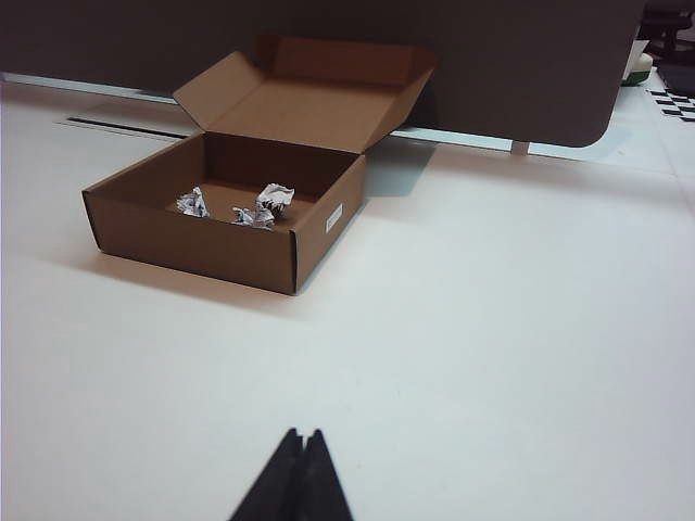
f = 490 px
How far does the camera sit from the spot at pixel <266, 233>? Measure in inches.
15.5
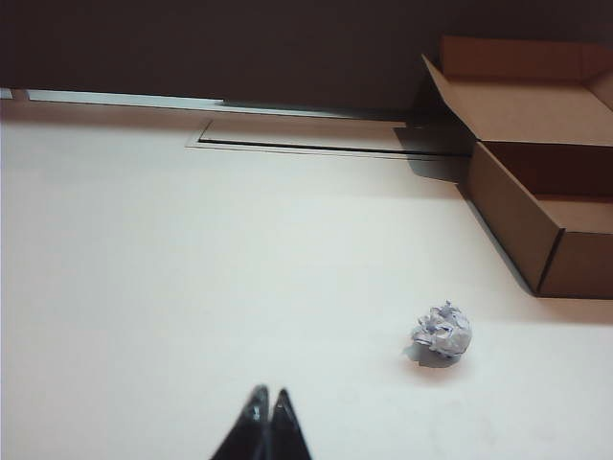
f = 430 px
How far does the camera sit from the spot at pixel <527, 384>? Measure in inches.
10.9
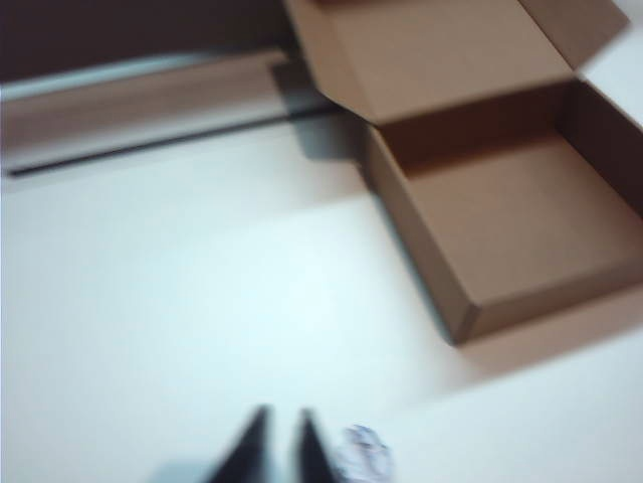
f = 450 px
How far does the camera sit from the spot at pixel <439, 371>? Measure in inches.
12.6
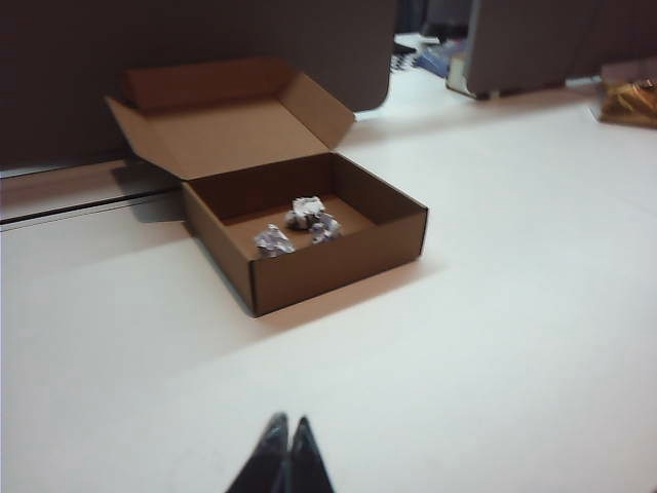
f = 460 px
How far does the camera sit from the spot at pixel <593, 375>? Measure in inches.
15.4
